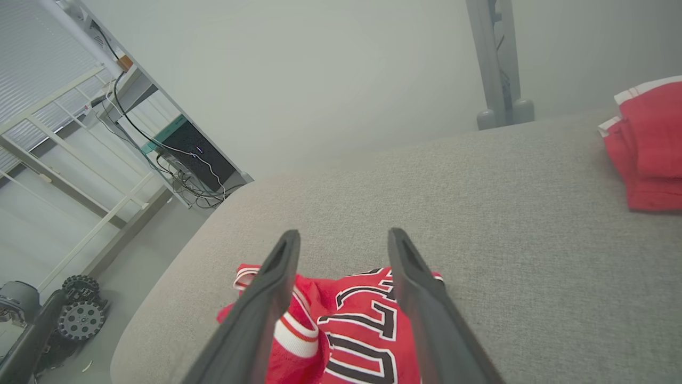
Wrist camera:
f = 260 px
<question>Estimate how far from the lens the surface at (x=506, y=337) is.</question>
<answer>It's about 18.2 centimeters away.</answer>
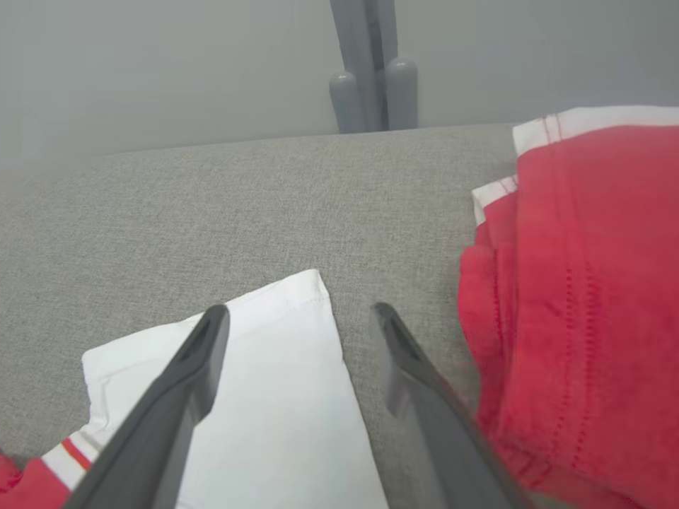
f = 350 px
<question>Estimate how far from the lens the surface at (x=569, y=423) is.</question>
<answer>It's about 8.6 centimeters away.</answer>
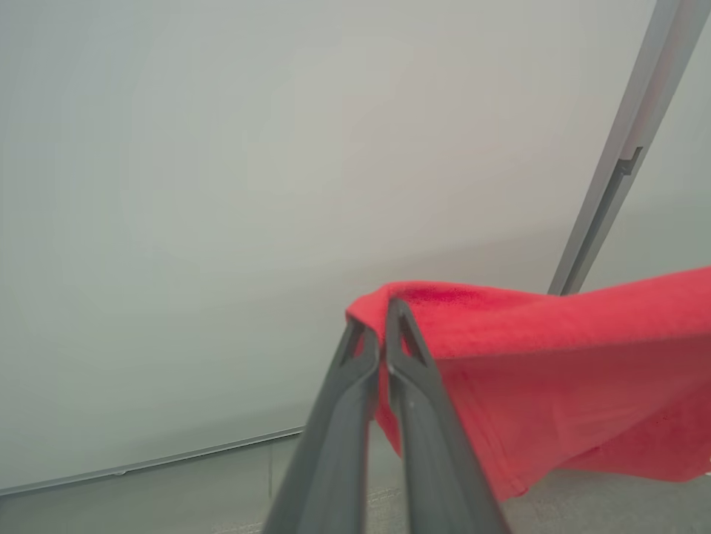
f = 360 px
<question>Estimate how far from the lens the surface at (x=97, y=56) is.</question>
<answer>It's about 25.0 centimeters away.</answer>
